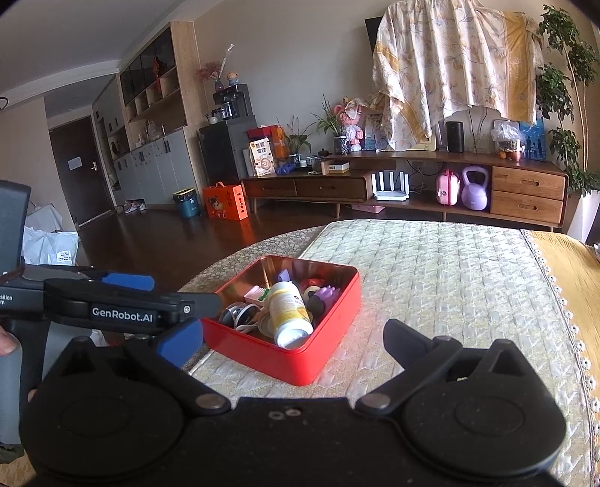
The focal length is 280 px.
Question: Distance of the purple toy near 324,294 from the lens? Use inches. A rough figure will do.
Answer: 15 inches or so.

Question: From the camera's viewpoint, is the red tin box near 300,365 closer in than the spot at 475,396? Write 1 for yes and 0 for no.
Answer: 0

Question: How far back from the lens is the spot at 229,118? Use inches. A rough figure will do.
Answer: About 91 inches.

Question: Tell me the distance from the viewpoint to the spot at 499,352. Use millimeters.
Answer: Looks like 69 millimeters.

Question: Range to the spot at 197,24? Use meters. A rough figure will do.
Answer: It's 2.21 meters away.

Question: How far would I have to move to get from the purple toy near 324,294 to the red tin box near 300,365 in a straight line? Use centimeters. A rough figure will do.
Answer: ~11 centimeters

